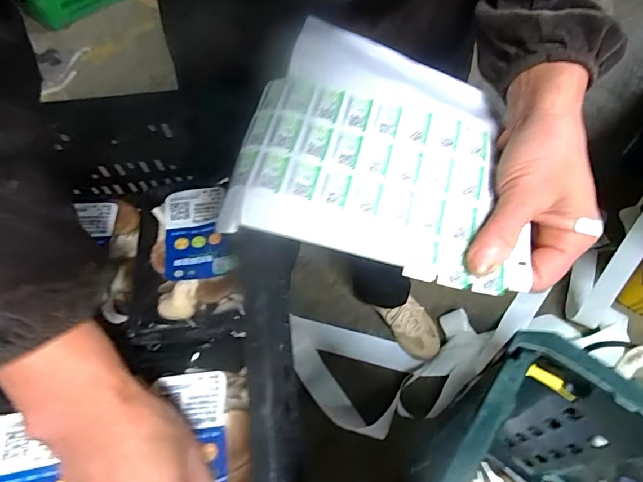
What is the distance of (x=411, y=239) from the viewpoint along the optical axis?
25.4cm

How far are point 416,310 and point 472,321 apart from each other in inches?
6.70

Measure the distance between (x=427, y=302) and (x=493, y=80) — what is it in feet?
2.996

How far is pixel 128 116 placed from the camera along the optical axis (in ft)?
1.394

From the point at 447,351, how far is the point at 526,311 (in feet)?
0.850

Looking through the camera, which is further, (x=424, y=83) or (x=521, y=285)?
(x=424, y=83)

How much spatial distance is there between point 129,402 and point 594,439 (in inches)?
11.34

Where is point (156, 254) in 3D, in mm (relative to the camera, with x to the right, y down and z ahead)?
(-160, 11, 454)

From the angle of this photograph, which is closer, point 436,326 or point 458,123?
point 458,123

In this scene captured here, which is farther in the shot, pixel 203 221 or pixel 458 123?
pixel 203 221

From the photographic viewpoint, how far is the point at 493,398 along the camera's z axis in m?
0.216

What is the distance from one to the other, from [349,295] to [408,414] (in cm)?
33.2

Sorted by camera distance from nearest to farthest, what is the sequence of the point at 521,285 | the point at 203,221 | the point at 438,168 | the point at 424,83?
the point at 521,285 < the point at 438,168 < the point at 424,83 < the point at 203,221

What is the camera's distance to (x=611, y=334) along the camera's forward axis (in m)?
1.109

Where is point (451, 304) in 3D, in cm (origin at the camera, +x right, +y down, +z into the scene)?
(35.0, 16.9, 114.7)

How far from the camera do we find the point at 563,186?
0.234 metres

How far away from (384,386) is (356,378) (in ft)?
0.226

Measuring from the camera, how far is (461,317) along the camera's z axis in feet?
3.593

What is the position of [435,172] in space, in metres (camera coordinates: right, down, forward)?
(0.072, -0.044, 0.264)

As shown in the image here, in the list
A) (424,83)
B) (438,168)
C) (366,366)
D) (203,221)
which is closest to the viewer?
(438,168)

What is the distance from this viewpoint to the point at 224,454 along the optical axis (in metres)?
0.360

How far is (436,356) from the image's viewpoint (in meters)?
1.071

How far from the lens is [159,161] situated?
463 mm
